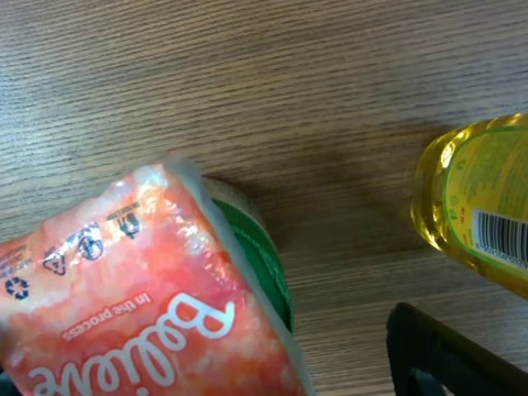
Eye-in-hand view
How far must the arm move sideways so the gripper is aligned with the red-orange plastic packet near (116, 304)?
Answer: Taken left-right from the claw, the red-orange plastic packet near (116, 304) is located 1.9 centimeters to the left.
